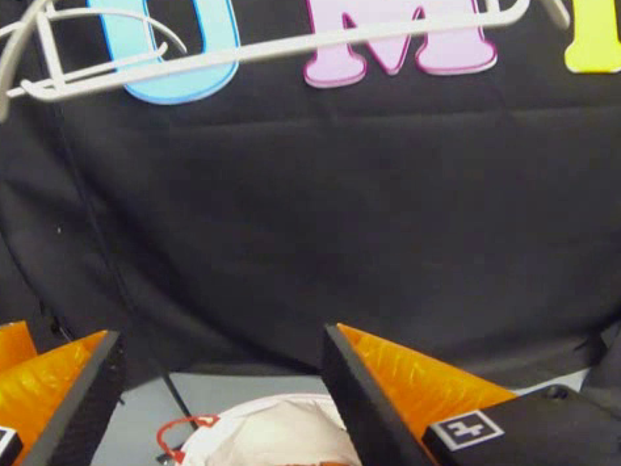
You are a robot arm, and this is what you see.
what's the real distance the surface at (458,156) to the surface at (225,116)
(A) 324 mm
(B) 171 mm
A
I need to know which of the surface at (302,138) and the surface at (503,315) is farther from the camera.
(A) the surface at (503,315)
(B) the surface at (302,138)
A
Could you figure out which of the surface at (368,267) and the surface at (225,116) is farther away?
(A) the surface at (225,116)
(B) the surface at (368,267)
B
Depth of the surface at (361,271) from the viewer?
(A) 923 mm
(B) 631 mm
B
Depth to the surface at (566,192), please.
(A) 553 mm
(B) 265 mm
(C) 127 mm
A
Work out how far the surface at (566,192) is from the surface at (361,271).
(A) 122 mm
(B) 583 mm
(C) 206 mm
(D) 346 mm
D
